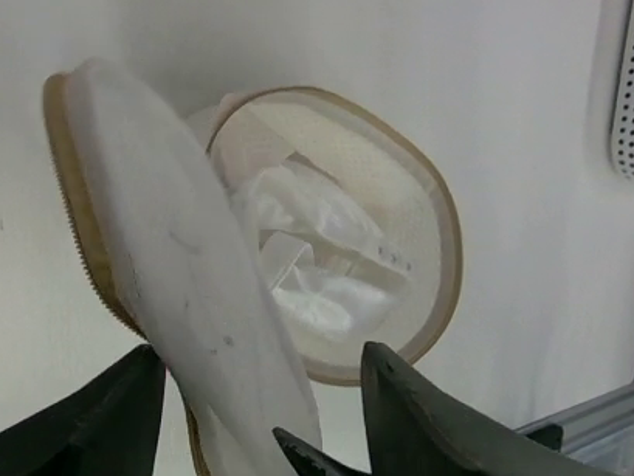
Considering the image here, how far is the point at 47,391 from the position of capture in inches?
13.97

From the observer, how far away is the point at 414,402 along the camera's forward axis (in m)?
0.10

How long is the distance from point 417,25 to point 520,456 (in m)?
0.43

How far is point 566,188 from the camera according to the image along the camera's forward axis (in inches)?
24.81

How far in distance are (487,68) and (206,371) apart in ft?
1.48

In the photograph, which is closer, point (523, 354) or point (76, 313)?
point (76, 313)

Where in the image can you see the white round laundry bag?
[372, 140]

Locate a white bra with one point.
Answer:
[318,242]

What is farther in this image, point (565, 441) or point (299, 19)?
point (565, 441)

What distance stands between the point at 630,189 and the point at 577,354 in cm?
19.1

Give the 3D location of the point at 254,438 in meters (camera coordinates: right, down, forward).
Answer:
(-0.017, 0.054, 0.160)

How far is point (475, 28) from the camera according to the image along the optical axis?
0.51 m

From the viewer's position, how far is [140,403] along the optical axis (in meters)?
0.12

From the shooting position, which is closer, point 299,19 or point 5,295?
point 5,295

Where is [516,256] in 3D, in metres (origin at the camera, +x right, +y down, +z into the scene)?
(0.192, 0.019, 0.606)

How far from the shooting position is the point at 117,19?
338 mm

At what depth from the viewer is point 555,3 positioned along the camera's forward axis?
22.03 inches

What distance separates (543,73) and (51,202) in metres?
0.44

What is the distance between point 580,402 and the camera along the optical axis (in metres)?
0.75
